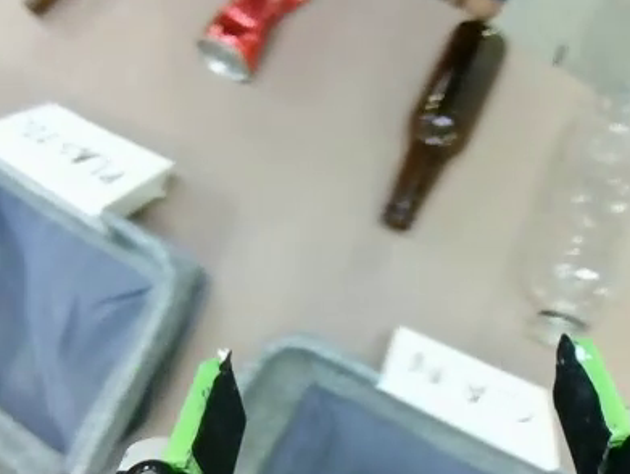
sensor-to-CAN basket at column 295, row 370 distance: 39.0 cm.
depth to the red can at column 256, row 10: 45.0 cm.
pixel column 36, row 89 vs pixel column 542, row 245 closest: Pixel column 542, row 245.
